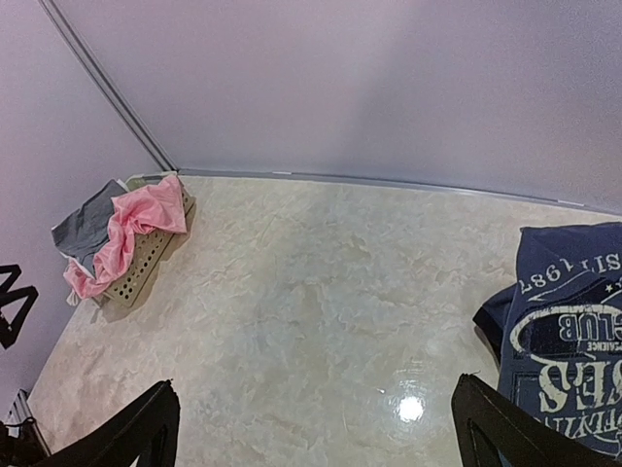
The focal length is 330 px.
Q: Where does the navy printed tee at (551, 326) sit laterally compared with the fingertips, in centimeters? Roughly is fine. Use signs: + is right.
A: 19
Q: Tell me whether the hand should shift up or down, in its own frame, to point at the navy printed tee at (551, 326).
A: down
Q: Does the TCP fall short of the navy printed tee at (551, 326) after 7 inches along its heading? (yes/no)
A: No
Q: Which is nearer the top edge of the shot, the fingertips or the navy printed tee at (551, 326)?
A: The navy printed tee at (551, 326)
